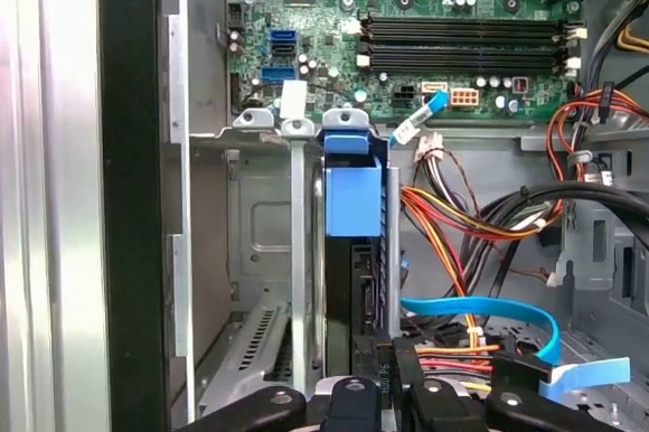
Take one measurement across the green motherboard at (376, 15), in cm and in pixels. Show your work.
Actual size: about 24.0 cm
Opposite edges: (228, 15), (577, 15)
Size in pixels = 577 - 228 = 349 px
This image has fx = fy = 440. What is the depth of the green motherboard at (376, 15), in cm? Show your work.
Distance = focal length * actual size / size in pixels = 440 * 24.0 / 349 = 30.3 cm
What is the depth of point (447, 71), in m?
0.300
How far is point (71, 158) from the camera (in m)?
0.318
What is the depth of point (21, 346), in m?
0.322
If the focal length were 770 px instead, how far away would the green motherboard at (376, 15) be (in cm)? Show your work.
Distance = focal length * actual size / size in pixels = 770 * 24.0 / 349 = 53.0 cm
